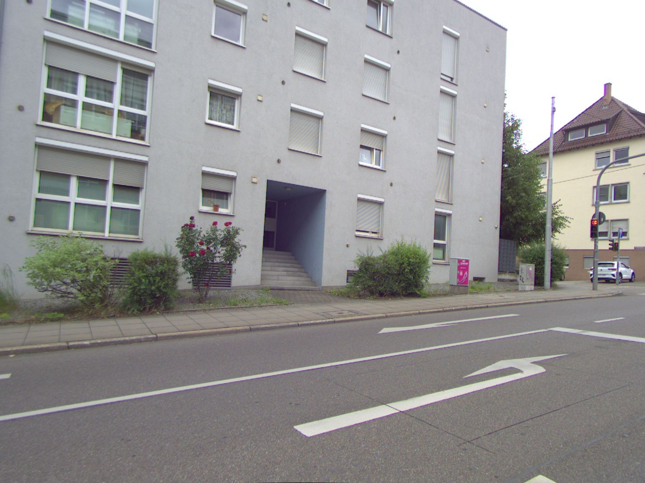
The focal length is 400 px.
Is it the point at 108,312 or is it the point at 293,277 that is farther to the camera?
the point at 293,277

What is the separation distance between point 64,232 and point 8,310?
6.29ft

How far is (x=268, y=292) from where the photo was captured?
12470 millimetres

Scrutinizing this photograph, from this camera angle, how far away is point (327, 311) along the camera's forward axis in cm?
993

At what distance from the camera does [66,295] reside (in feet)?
34.2

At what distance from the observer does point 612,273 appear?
2982 cm

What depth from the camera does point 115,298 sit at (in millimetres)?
9674

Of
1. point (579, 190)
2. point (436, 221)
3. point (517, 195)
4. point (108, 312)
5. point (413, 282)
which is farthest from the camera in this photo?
point (579, 190)

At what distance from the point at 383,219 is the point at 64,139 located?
37.7 ft

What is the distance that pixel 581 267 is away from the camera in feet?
117

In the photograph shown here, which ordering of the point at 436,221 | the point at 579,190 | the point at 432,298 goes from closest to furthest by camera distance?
1. the point at 432,298
2. the point at 436,221
3. the point at 579,190

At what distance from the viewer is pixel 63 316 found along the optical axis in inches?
318

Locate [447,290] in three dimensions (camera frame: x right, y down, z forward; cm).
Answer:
(456, 174, 1480)

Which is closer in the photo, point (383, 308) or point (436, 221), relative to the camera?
point (383, 308)

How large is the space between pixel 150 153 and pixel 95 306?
486 centimetres

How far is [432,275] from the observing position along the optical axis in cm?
1826

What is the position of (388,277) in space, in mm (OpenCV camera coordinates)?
(2170, 1133, 13205)

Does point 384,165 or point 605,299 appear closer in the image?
point 605,299

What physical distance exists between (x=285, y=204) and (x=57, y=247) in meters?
10.2

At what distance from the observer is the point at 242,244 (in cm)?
1316

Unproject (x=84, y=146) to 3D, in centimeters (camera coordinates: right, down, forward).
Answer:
(-656, -252, 1060)

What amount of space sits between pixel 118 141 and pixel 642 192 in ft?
123

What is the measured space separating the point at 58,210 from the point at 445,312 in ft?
35.3
